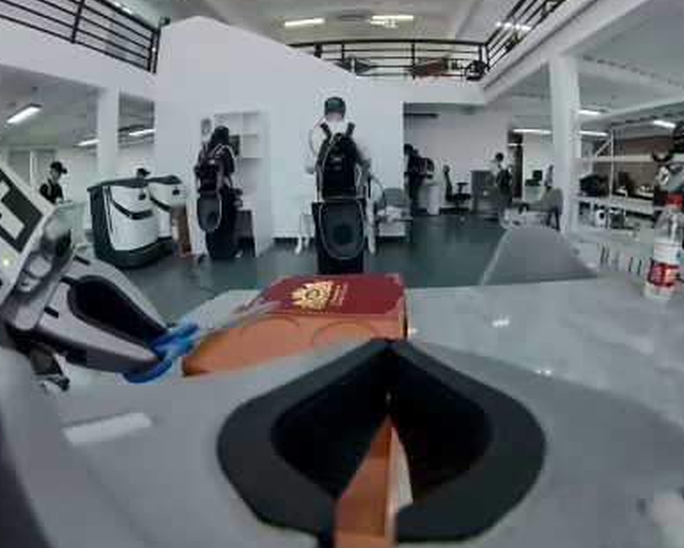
Which of these two is further from the camera: the spot at (484, 57), the spot at (452, 302)? Reply in plain English. Between the spot at (484, 57) and the spot at (452, 302), the object deeper in the scene is the spot at (484, 57).
Where in the image can you see the scissors? (167, 341)
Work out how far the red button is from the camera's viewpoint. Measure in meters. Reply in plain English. No red button in view, so I can't say.
